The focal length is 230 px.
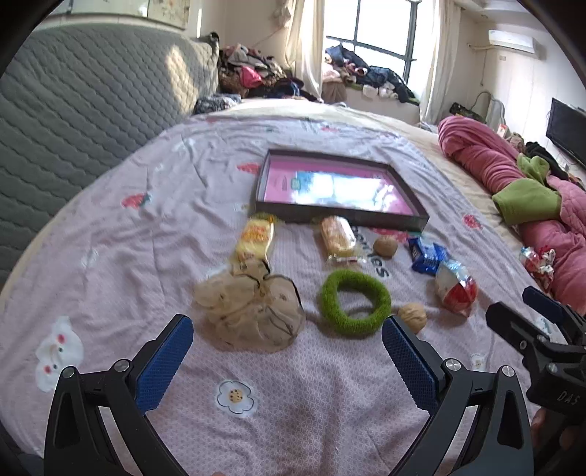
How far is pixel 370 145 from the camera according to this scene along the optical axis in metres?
0.636

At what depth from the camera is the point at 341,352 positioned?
190mm

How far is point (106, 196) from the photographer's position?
1.127 ft

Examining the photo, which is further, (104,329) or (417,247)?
(417,247)

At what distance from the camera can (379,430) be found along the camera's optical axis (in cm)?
13.4

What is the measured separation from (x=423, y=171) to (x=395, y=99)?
100.09 inches

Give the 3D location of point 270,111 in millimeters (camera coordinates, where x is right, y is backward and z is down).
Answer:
(-99, -1036, -741)

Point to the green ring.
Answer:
(355,304)

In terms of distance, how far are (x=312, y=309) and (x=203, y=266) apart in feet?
0.447

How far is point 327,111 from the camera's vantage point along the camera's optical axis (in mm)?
1200

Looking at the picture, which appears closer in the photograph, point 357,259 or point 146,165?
point 357,259

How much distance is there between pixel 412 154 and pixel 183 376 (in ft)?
2.864

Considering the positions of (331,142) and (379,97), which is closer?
(331,142)

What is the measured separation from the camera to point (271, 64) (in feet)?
5.055

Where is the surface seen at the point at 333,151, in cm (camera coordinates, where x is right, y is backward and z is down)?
(12.0, -56.7, -27.0)

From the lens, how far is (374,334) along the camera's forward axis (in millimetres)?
204

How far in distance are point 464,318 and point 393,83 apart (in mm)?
3113

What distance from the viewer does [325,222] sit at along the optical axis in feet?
1.043
